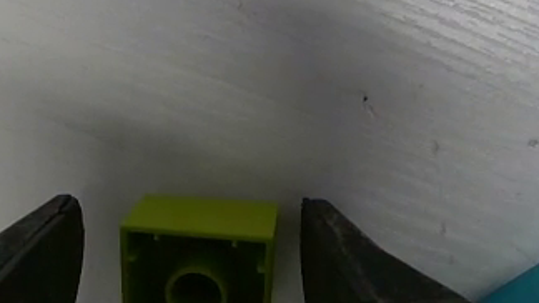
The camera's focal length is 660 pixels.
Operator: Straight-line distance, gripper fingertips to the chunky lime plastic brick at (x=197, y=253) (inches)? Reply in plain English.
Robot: The gap from the gripper tips to the chunky lime plastic brick at (x=197, y=253) is around 0.6 inches.
